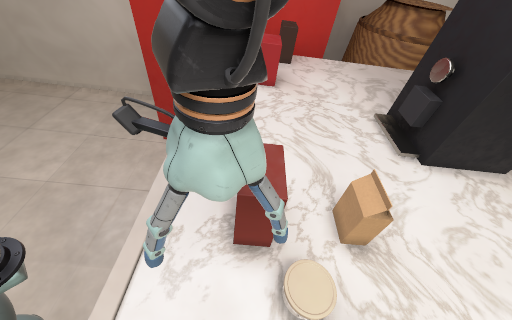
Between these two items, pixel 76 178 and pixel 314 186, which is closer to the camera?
pixel 314 186

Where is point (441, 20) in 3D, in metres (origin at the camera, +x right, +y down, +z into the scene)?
(1.259, -0.947, 1.460)

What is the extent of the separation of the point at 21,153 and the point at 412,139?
264.8 centimetres

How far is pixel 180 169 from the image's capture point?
159 mm

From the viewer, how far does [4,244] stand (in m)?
0.357

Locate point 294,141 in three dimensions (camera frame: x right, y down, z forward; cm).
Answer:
(13.0, -6.3, 72.7)

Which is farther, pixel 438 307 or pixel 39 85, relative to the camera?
pixel 39 85

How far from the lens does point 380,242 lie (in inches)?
19.65

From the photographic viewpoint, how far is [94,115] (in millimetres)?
2186

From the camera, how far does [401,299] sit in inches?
16.48

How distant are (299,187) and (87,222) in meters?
1.513

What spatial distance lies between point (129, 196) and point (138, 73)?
150.5cm

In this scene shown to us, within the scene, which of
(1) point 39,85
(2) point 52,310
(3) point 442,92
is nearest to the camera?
(3) point 442,92

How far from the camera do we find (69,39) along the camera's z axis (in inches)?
84.77

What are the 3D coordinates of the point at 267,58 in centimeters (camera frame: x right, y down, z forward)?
(4.8, -42.8, 90.7)

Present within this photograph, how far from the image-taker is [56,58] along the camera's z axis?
90.18 inches

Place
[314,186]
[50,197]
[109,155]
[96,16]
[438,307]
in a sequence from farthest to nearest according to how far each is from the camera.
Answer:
[96,16]
[109,155]
[50,197]
[314,186]
[438,307]

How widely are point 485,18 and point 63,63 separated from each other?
3.279 m

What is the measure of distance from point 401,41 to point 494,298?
1.563m

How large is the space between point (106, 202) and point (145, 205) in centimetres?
131.9

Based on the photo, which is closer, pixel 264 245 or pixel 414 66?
pixel 264 245

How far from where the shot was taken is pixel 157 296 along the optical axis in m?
0.378

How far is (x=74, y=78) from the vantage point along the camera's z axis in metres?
2.442
